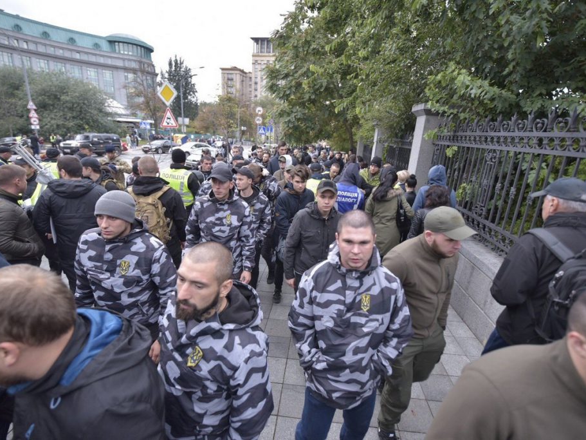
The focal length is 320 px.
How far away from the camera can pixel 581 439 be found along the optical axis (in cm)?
99

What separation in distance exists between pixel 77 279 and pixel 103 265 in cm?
37

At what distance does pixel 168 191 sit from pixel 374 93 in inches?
228

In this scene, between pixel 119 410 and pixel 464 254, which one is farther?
pixel 464 254

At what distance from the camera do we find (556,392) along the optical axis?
3.28 ft

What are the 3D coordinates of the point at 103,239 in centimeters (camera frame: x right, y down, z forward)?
(-146, 15, 250)

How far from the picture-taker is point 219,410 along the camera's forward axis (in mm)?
1699

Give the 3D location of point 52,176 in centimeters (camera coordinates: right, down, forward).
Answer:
(-362, -65, 494)

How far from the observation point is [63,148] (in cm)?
2646

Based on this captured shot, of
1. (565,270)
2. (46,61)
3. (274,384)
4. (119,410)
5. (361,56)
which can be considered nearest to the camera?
(119,410)

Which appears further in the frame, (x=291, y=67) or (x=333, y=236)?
(x=291, y=67)

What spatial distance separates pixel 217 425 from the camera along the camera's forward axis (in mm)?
1721

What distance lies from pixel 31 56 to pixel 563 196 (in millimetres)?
95797

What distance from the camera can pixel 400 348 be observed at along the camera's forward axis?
2.10 meters

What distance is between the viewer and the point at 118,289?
249cm

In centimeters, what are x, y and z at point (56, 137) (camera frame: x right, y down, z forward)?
(-2268, -792, 3143)

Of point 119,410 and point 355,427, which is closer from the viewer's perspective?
point 119,410

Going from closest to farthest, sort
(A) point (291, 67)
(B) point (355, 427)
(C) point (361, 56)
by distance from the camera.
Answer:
(B) point (355, 427)
(C) point (361, 56)
(A) point (291, 67)

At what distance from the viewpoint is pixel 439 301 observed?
241cm

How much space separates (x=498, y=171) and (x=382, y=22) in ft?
13.7

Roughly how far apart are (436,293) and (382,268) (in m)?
0.61

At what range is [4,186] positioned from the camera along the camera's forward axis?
3.41 m

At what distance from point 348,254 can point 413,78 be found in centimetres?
688
